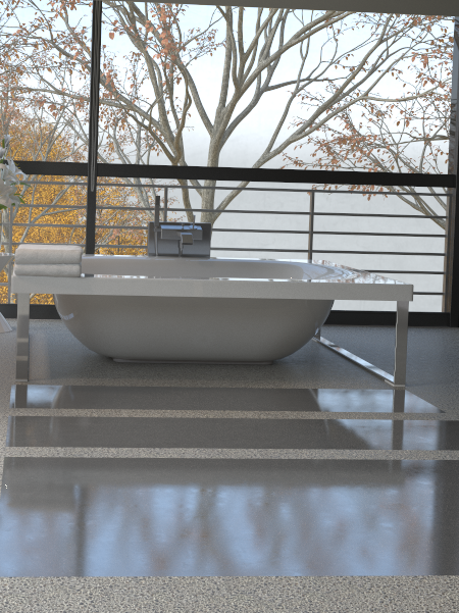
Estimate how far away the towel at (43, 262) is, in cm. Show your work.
Edge pixels: (14, 259), (81, 261)
Actual size ≈ 32.5 cm
Size in the image = √((81 − 14)² + (261 − 259)²) = 67 px
Focal length ≈ 900 px
Depth = focal length × actual size ÷ size in the image = 900 × 32.5 ÷ 67 = 436.6 cm
